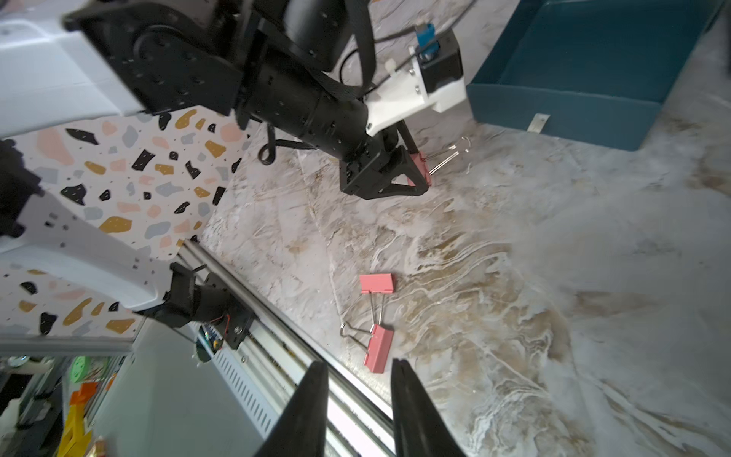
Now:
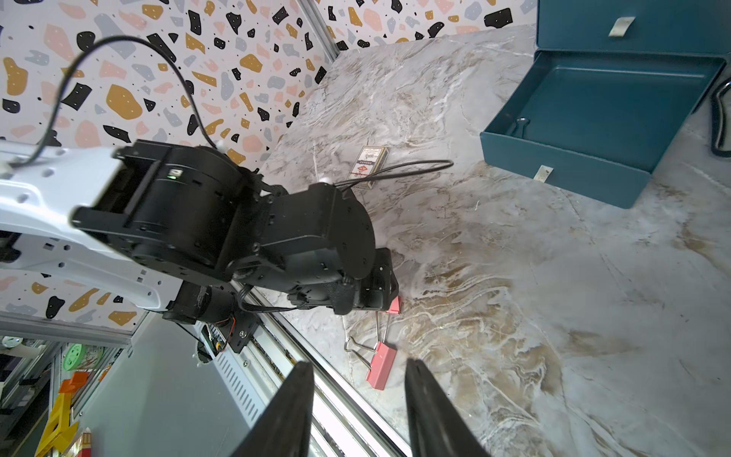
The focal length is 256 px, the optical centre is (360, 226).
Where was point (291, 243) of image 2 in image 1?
moved
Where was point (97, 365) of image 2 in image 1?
[103, 374]
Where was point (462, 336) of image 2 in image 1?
[461, 309]
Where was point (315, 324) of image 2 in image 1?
[310, 312]
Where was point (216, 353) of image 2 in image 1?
[214, 352]
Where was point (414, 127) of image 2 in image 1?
hidden
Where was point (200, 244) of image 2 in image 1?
moved
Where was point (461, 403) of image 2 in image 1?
[464, 379]
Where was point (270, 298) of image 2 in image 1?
[263, 291]
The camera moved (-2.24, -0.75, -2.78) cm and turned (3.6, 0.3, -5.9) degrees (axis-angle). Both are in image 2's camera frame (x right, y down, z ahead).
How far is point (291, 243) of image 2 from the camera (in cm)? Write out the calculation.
Match in image 1: it moved, so can't triangulate
Depth ≈ 16.3 cm
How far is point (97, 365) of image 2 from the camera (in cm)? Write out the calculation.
Match in image 1: (103, 374)
Lens distortion: small, but non-square pixels can throw off triangulation
Depth ≈ 70.1 cm
